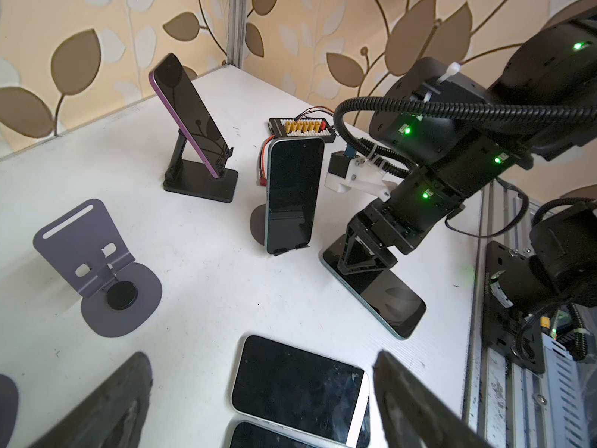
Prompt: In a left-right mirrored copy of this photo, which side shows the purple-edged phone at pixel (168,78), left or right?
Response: right

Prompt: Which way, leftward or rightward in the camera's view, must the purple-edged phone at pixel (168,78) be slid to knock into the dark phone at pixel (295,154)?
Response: rightward

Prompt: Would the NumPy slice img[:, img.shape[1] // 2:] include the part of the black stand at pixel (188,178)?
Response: no

